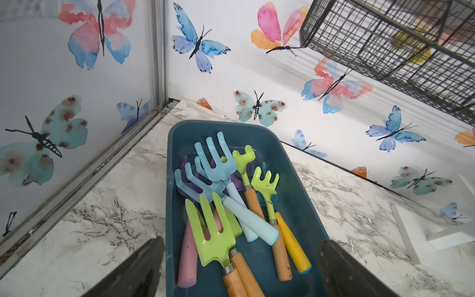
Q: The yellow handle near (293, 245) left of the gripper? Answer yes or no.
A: no
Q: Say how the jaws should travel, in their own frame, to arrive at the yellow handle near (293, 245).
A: right 9.4cm, down 18.3cm, forward 12.9cm
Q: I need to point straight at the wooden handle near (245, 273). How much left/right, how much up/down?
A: right 0.8cm, down 17.5cm
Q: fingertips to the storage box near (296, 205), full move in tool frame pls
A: right 11.3cm, down 15.4cm, forward 19.0cm
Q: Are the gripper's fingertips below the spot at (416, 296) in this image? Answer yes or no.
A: no
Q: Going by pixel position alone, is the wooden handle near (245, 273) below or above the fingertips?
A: below
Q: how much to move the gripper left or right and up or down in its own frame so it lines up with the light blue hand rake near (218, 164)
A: left 4.5cm, down 9.6cm
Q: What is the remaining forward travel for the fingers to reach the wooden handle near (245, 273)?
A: 8.1cm
